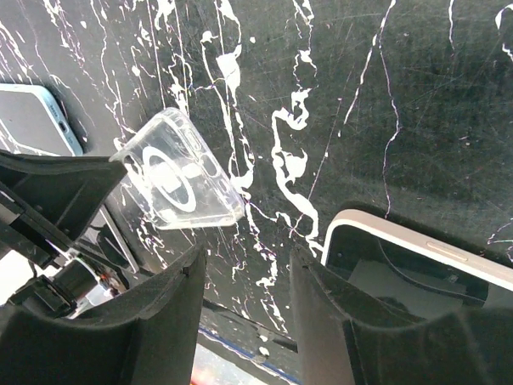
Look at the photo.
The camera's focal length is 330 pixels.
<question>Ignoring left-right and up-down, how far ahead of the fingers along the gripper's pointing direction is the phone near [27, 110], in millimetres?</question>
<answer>207 millimetres or so.</answer>
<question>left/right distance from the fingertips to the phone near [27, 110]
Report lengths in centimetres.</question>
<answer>Roughly 22.3 centimetres to the left.</answer>
